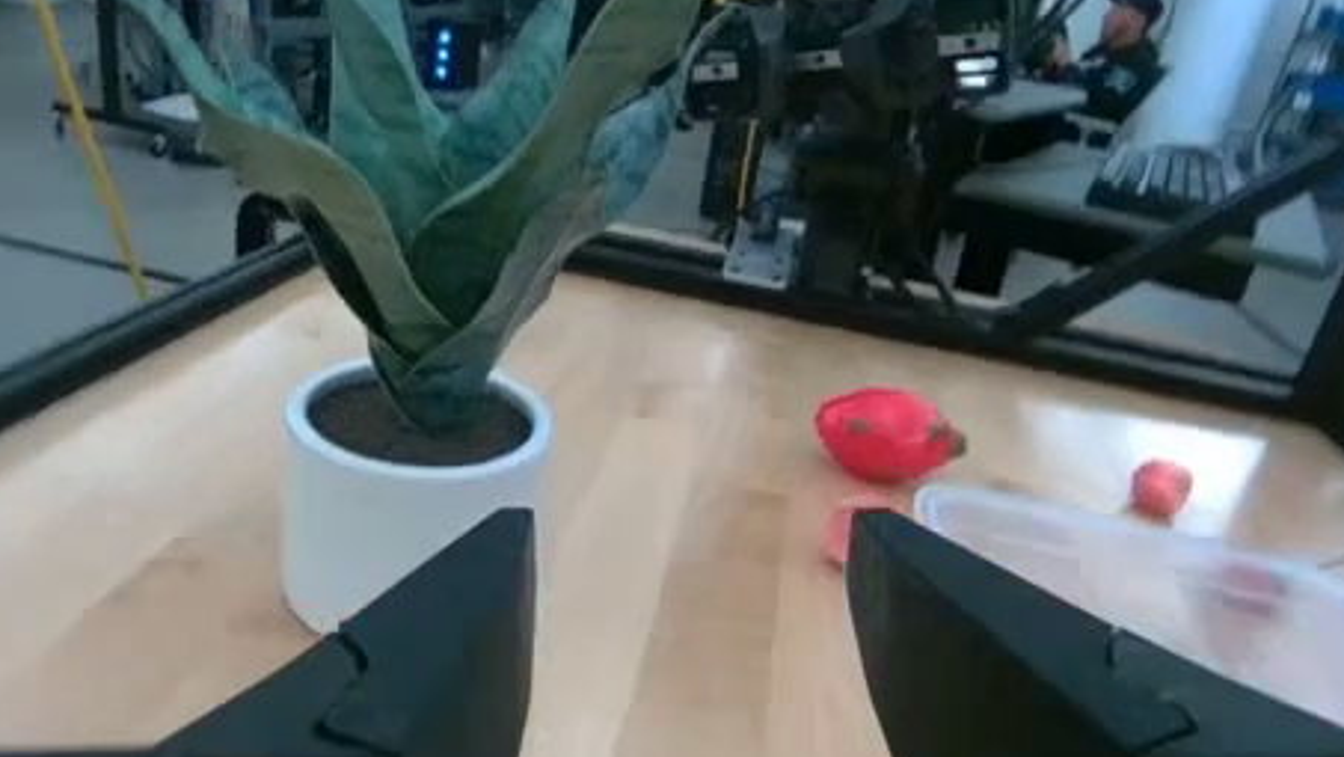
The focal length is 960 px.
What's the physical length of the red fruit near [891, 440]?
close to 2.9 inches
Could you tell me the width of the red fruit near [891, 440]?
It's about 1.9 inches across.
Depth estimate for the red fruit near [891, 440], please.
The red fruit near [891, 440] sits about 19.2 inches away.
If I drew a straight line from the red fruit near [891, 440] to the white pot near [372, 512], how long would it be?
They're about 11.1 inches apart.
